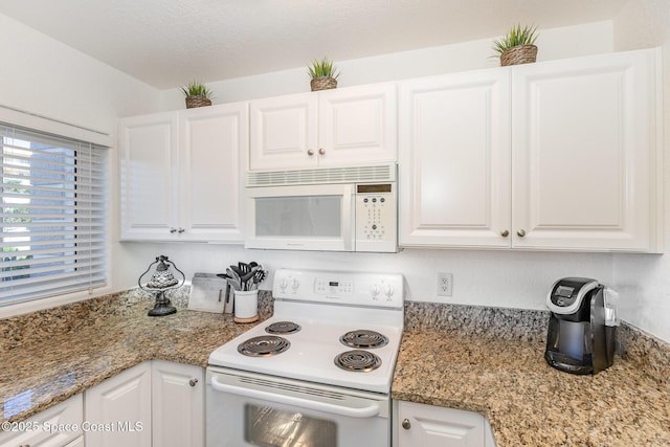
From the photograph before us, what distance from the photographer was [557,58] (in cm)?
155

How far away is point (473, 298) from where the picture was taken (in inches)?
65.6

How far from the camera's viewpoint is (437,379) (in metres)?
1.18

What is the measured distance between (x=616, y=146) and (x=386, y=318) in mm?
1272

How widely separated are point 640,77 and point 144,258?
2.91 meters

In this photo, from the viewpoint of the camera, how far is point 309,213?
5.16ft

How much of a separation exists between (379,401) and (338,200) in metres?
0.88

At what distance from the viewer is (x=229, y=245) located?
7.02 ft

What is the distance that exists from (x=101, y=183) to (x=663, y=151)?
286 centimetres

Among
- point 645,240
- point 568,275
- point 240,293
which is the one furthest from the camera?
point 240,293

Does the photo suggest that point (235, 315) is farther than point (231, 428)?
Yes

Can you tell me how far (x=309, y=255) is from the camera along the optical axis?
1942 mm

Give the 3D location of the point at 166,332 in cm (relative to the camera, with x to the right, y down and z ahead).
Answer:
(-93, 61, 170)

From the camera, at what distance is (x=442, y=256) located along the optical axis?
171 cm

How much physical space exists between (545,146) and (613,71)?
36cm

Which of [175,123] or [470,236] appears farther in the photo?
[175,123]

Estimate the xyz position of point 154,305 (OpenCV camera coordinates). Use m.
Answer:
(-1.28, 0.58, 2.18)

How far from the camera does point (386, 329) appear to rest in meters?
1.68

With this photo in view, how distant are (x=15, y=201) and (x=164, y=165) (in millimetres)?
702

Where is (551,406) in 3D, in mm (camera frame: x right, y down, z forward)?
(705, 597, 997)

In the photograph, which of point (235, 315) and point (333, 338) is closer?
point (333, 338)

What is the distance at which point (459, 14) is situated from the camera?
4.71 feet

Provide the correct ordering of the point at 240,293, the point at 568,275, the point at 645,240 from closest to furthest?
1. the point at 645,240
2. the point at 568,275
3. the point at 240,293
